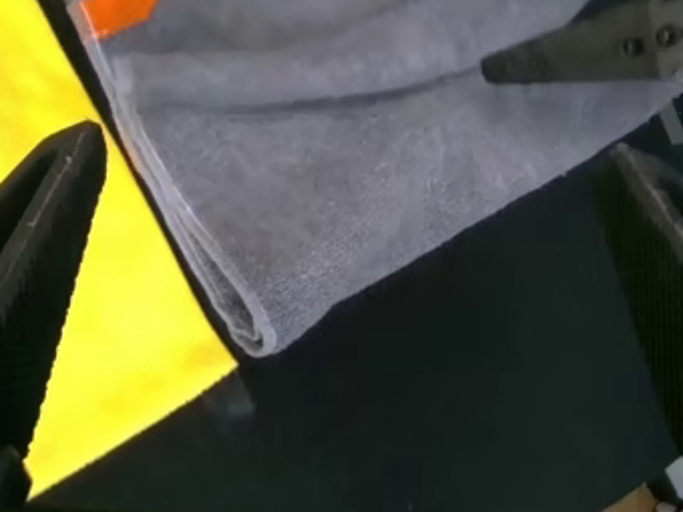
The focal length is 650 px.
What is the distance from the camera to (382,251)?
0.314 metres

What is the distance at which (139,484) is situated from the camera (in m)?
0.277

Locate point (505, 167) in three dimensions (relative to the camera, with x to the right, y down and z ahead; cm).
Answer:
(8.5, -4.7, 34.9)

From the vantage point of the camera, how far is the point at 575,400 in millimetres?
376

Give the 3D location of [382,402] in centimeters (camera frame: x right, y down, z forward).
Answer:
(1.9, 7.2, 32.7)

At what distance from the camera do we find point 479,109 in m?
0.343

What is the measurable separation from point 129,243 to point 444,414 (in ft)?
0.591

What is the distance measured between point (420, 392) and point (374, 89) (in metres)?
0.153

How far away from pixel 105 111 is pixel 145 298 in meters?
0.082

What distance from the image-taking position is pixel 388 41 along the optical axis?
32.0 centimetres

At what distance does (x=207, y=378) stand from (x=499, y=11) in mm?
234

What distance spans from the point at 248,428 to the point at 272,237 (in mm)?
88

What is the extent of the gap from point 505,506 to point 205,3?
0.965 ft

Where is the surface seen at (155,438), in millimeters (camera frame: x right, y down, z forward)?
(-81, 79, 280)

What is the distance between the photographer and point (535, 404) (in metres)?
0.365

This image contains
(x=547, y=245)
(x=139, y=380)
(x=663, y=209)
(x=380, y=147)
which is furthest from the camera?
(x=547, y=245)

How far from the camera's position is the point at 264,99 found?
293mm

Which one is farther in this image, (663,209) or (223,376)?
(223,376)

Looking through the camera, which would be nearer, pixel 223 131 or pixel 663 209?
pixel 663 209

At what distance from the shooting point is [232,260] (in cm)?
28.4

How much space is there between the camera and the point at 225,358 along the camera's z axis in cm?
29.1

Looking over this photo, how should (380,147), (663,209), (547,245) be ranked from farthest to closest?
1. (547,245)
2. (380,147)
3. (663,209)

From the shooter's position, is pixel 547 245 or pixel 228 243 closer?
pixel 228 243
